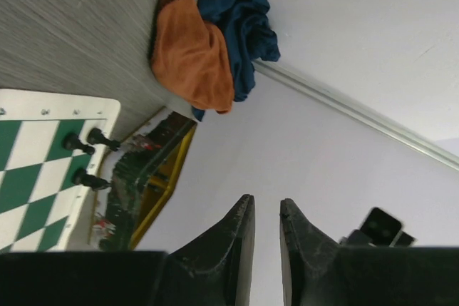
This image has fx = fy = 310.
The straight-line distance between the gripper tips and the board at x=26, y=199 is 21.0 cm.
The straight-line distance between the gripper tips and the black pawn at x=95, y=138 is 22.1 cm.
